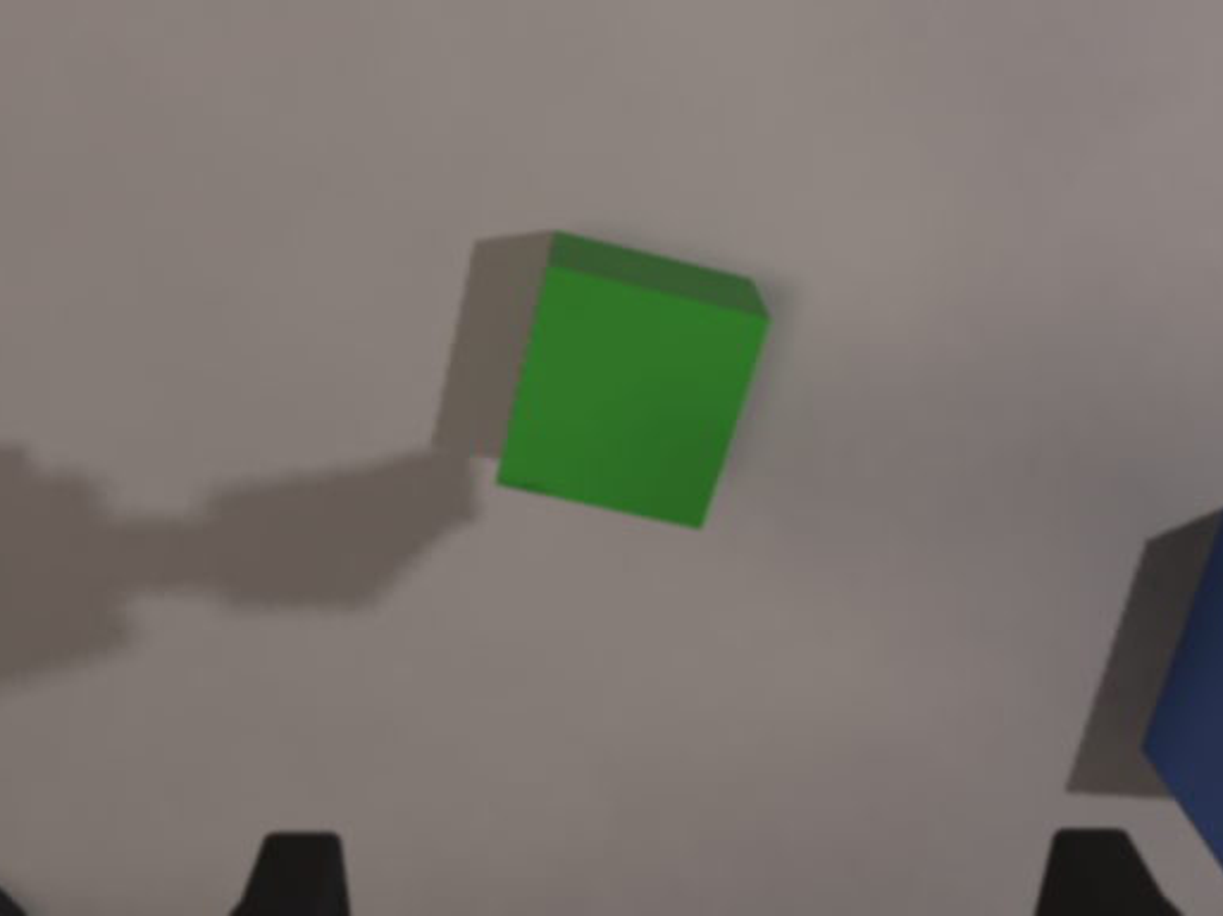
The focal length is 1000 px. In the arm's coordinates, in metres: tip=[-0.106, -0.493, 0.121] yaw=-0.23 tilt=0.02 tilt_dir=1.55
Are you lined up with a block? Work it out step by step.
Block: at (630, 380)
Where the gripper would land: (654, 441)
Gap right in the picture ≈ -0.005 m
Gap up in the picture ≈ 0.013 m
Picture right, in the arm's axes = (cos(yaw), sin(yaw)) = (cos(-0.23), sin(-0.23)) = (0.974, -0.228)
Picture up, in the arm's axes = (-sin(yaw), cos(yaw)) = (0.228, 0.974)
Move = gap right × picture right + gap up × picture up = -0.005 × (0.974, -0.228) + 0.013 × (0.228, 0.974) = (-0.002, 0.014) m
New position = tip + move = (-0.106, -0.493) + (-0.002, 0.014) = (-0.108, -0.479) m
Length of the move = √((-0.002)² + 0.014²) = 0.014 m
Lined up (within 0.02 m)? 0.014 < 0.02, so yes
